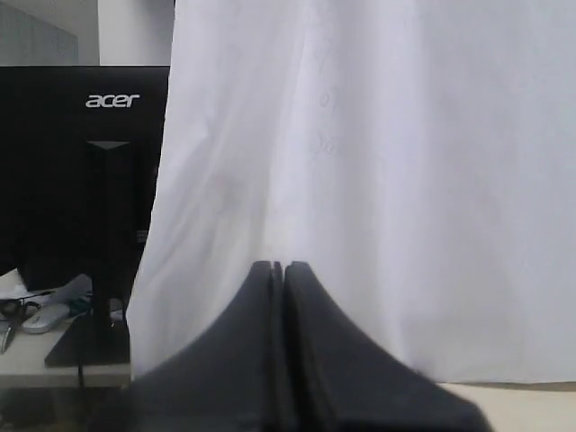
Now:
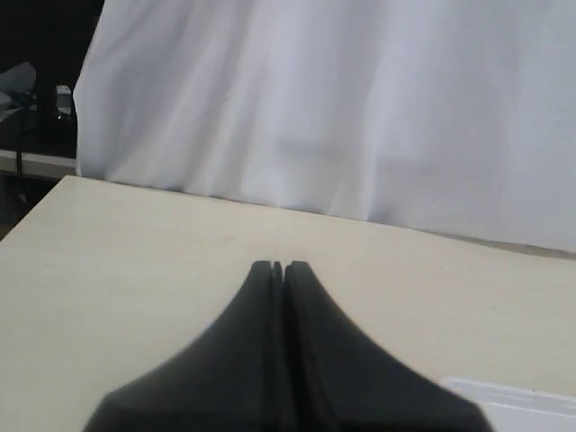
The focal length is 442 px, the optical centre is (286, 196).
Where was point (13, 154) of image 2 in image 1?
[76, 370]
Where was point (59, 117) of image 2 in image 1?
[112, 325]
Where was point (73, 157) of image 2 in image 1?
[127, 362]
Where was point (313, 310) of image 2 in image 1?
on the gripper
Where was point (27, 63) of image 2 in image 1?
[83, 274]
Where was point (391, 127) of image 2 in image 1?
[405, 290]
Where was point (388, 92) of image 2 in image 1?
[393, 261]
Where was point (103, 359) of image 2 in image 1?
out of view
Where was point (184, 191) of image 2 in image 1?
hidden
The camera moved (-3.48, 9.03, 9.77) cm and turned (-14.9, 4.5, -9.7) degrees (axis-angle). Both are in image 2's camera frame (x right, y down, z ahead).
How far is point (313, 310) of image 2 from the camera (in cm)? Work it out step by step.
Same point in image 1: it moves with the camera, so can't triangulate
Estimated depth ≈ 8.8 cm
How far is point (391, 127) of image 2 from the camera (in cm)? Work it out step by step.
Same point in image 1: (405, 290)
Lens distortion: small
With the camera's turn undone = (405, 290) rotated by (14.9, -4.5, 9.7) degrees = (359, 189)
Disparity in y = 189 - 127 = 62 px
Pixels from centre = 189 - 196 = -7 px
Depth = (focal length × move down - pixels from centre × move ahead) / disparity = (442 × 9.03 - (-7) × 9.77) / 62 = (3991.26 - (-68.39)) / 62 = 4059.65 / 62 = 65.5 cm
